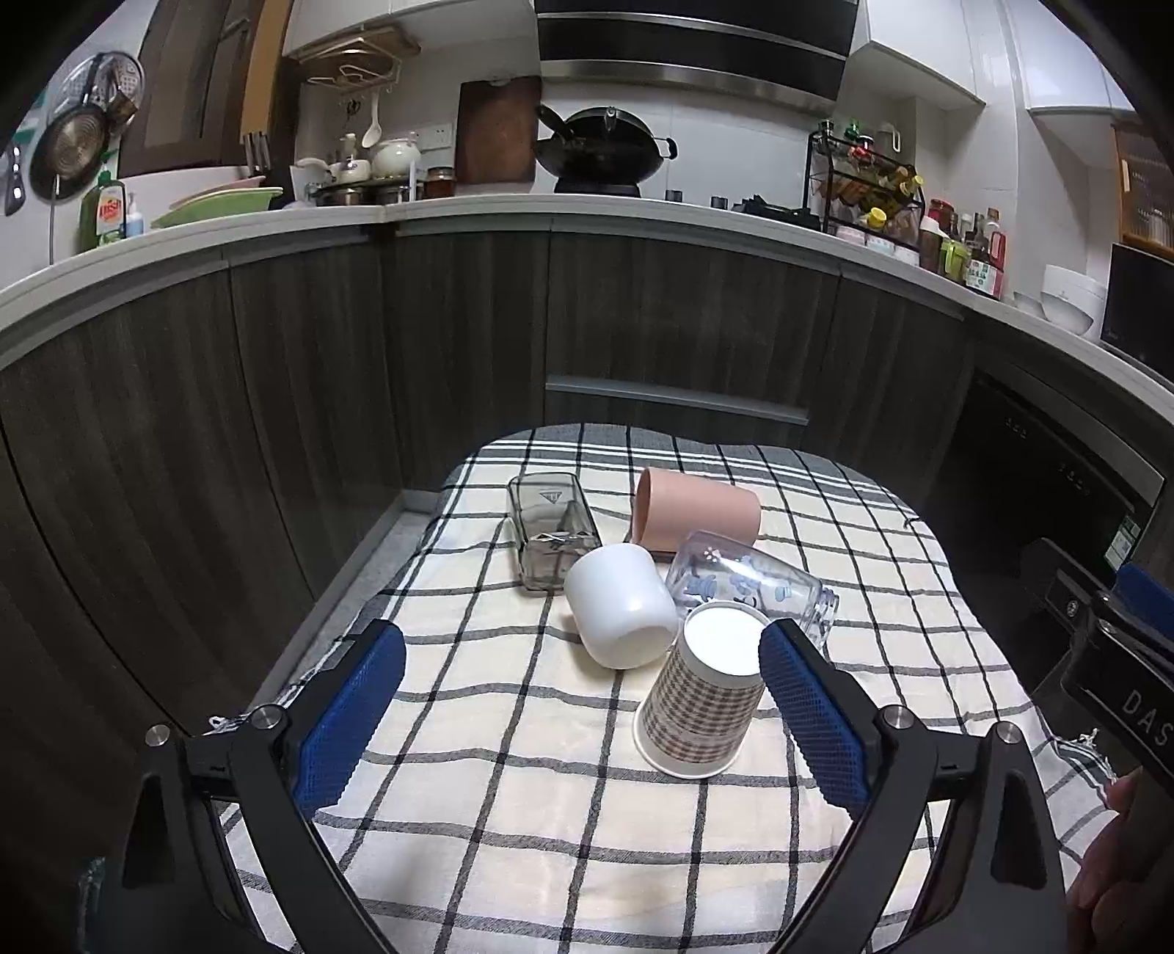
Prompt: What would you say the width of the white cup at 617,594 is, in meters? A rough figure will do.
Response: 0.06

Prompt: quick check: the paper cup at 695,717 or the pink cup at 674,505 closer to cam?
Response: paper cup

